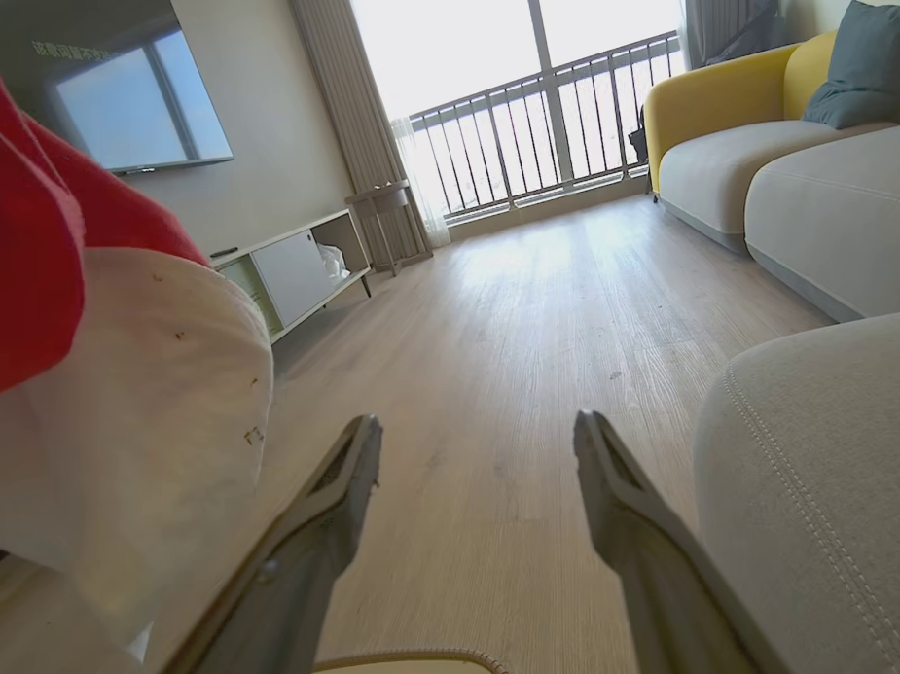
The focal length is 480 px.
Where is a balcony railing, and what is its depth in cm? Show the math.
Position in the image: (519, 142)
Endpoints: (538, 73), (573, 188)
Apparent span = √((573 − 538)² + (188 − 73)²) = 120 px
True span ≈ 81.3 cm
Distance = focal length × true span / apparent span = 480 × 81.3 / 120 = 325.2 cm
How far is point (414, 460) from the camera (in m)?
1.08
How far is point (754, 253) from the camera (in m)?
1.40
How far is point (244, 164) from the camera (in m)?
2.39
